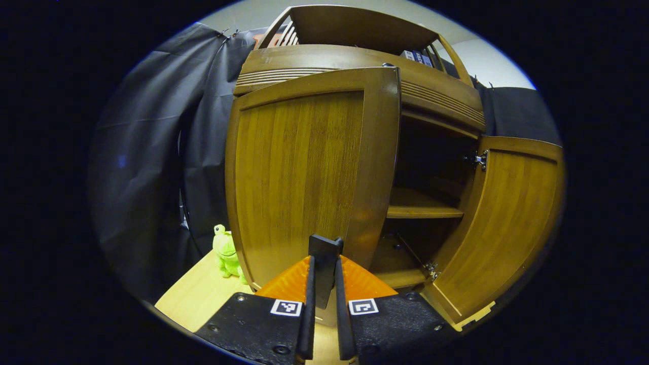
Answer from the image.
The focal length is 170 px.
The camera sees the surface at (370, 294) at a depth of seven centimetres.
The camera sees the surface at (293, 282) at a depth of nine centimetres.
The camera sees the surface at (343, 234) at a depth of fourteen centimetres.
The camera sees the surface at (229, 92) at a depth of forty-eight centimetres.
